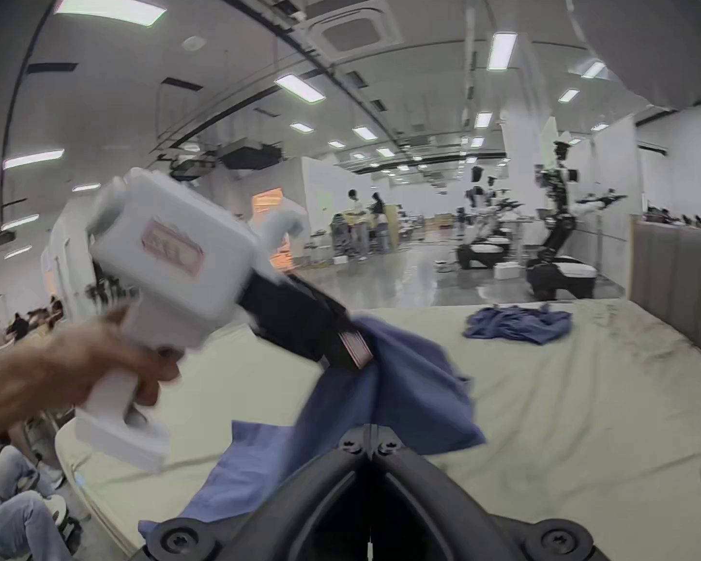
Is the surface at (483, 324) out past 2 ft from the camera?
Answer:
Yes
Please estimate how far the surface at (483, 324) lies from the surface at (536, 219). Measure in feet. No need to be exact.
Answer:
Around 11 ft
The surface at (516, 367) is how far from the camera? Measure in feet. No need to be exact.
Answer:
Around 2 ft
How far does the surface at (547, 108) lie from the point of view of this shot? Measure in feet. No need to be exact.
Answer:
Around 14 ft
What distance is the surface at (178, 489) from the camera at? Measure in feet. No need to be exact.
Answer:
Around 1 ft
Compute the norm of the vector from the surface at (447, 210) to the surface at (547, 108). Measure in feet. No need to be exact.
Answer:
Around 13 ft
